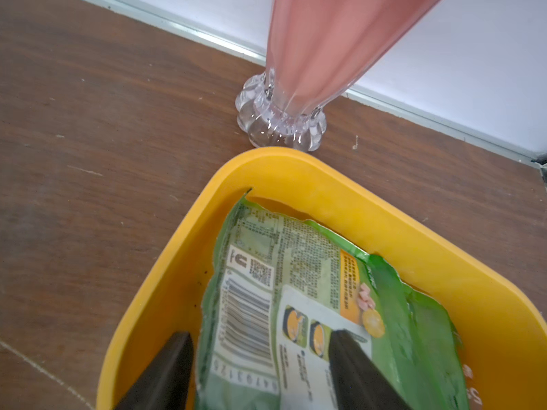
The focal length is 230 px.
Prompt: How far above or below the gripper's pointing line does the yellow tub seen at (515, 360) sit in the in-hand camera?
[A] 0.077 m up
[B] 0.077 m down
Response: [B]

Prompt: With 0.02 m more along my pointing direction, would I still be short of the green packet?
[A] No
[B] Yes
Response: [B]

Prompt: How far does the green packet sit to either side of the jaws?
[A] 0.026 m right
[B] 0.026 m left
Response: [A]

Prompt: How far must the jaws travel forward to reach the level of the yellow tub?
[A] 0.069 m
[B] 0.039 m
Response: [B]

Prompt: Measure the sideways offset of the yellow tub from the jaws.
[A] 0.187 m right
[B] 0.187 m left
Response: [A]

